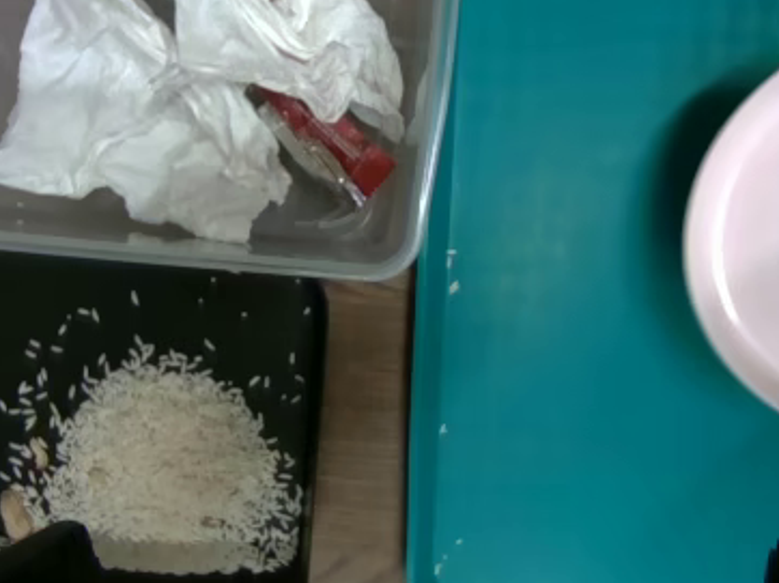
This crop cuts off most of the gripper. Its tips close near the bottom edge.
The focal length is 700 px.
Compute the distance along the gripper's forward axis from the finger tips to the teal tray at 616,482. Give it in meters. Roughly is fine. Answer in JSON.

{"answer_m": 0.24}

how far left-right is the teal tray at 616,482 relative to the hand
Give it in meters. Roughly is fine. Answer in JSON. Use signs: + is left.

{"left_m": -0.10}

